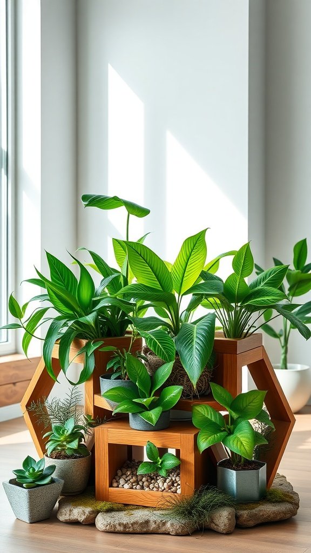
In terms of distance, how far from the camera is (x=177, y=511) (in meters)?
2.00

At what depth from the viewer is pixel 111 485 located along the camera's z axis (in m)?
2.14

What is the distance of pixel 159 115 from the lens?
13.1 ft

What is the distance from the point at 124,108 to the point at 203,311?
1.35m

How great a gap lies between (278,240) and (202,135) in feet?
2.66

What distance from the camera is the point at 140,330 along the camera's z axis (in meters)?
2.07

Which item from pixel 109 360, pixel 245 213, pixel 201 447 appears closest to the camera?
pixel 201 447

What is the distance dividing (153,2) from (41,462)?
2.97 meters

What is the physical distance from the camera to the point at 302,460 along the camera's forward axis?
110 inches

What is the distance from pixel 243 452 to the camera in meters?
1.93

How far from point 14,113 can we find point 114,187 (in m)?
0.75

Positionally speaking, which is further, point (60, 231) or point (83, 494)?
point (60, 231)

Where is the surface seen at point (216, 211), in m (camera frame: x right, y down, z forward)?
(0.36, -0.38, 3.87)

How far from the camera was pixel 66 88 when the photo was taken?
414 centimetres

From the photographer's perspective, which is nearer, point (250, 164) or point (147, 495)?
point (147, 495)

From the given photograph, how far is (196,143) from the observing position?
389 centimetres

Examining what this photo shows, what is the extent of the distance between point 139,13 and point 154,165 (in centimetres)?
94

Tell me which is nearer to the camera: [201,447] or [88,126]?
[201,447]

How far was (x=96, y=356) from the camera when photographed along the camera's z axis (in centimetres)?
226

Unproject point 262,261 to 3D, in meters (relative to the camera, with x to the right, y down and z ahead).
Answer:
(0.66, -0.09, 4.09)

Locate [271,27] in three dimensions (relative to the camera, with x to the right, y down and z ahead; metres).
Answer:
(0.72, -1.54, 4.10)

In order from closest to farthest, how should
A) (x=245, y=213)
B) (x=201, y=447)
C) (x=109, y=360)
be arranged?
(x=201, y=447) → (x=109, y=360) → (x=245, y=213)

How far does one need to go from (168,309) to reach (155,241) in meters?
1.87
